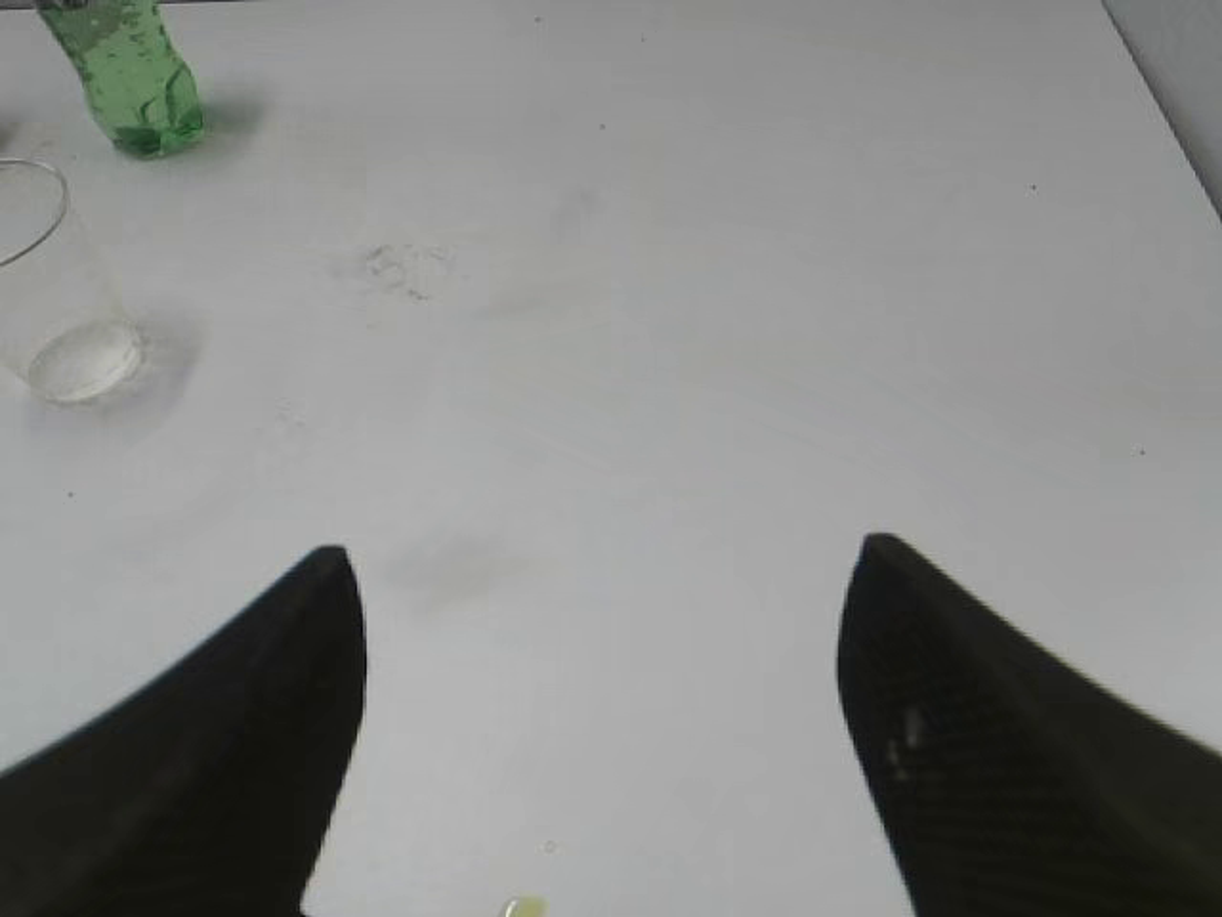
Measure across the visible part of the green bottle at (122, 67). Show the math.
Real span ≈ 5.3 cm
Edge pixels: (84, 87), (171, 44)
Span in the image = √((171 - 84)² + (87 - 44)²) = 97 px
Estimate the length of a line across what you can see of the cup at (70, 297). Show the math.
Real span ≈ 9.4 cm
Edge pixels: (70, 201), (70, 402)
Span in the image = 402 - 201 = 201 px
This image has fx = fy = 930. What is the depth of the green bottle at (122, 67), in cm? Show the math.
Distance from the camera = focal length × real span / span in the image = 930 × 5.3 / 97 = 50.8 cm
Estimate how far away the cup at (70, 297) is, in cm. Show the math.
Distance from the camera = focal length × real span / span in the image = 930 × 9.4 / 201 = 43.5 cm
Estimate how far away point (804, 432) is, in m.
0.410
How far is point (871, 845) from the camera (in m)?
0.308
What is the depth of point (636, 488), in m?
0.396
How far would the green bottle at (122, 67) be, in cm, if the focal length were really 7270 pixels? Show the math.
Distance from the camera = focal length × real span / span in the image = 7270 × 5.3 / 97 = 397.2 cm
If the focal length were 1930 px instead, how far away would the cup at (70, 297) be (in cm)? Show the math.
Distance from the camera = focal length × real span / span in the image = 1930 × 9.4 / 201 = 90.3 cm
